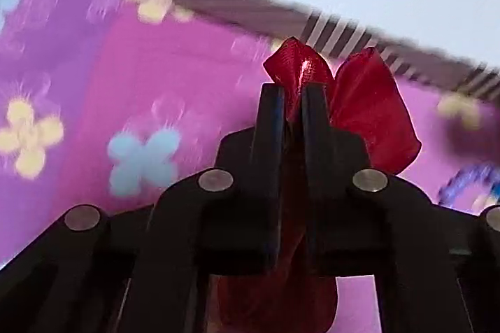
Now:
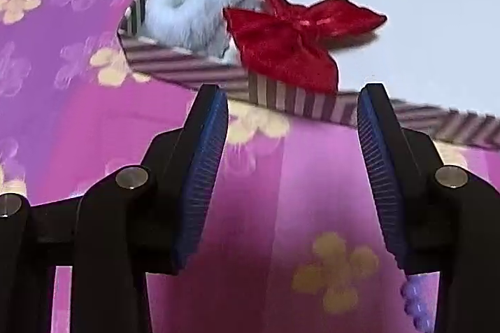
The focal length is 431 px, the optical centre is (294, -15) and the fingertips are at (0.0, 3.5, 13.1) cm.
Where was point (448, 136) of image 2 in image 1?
[469, 89]
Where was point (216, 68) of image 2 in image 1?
[276, 10]
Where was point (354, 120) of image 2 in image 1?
[395, 68]
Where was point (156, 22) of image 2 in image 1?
out of view
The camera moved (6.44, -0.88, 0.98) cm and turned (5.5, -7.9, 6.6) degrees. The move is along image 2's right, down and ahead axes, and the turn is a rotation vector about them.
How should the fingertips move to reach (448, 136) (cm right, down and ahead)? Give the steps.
In image 1: (469, 89)
Lens distortion: large, but it has little effect on this depth
With the camera's turn undone = (469, 89) rotated by (-5.5, 7.9, -6.6) degrees = (564, 116)
Parallax in x = 564 - 448 = 116 px
Pixels from centre = 564 - 294 = 270 px
Depth = (focal length · move right - pixels from centre · move ahead) / parallax = (431 · 6.44 - 270 · 0.98) / 116 = (2775.64 - 264.6) / 116 = 2511.04 / 116 = 21.6 cm
Right of the camera ≈ 8.5 cm
Down from the camera ≈ 8.3 cm
From the fingertips = (right, down, depth) - fingertips = (8.5, 8.3, 21.6) - (0.0, 3.5, 13.1) = (8.5, 4.8, 8.5) cm
If I closed now, would that point be between the fingertips? no
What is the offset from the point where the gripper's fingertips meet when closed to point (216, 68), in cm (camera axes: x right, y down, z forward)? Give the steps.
In image 1: (276, 10)
Lens distortion: small
With the camera's turn undone = (276, 10) rotated by (-5.5, 7.9, -6.6) degrees = (341, 51)
Parallax in x = 341 - 216 = 125 px
Pixels from centre = 341 - 294 = 47 px
Depth = (focal length · move right - pixels from centre · move ahead) / parallax = (431 · 6.44 - 47 · 0.98) / 125 = (2775.64 - 46.06) / 125 = 2729.58 / 125 = 21.8 cm
Right of the camera = (x - centre x) · depth / focal length = (216 - 294) · 21.8 / 431 = -3.9 cm
Down from the camera = (y - centre y) · depth / focal length = (68 - (-15)) · 21.8 / 431 = 4.2 cm
From the fingertips = (right, down, depth) - fingertips = (-3.9, 4.2, 21.8) - (0.0, 3.5, 13.1) = (-3.9, 0.7, 8.7) cm
If I closed now, would that point be between the fingertips? no
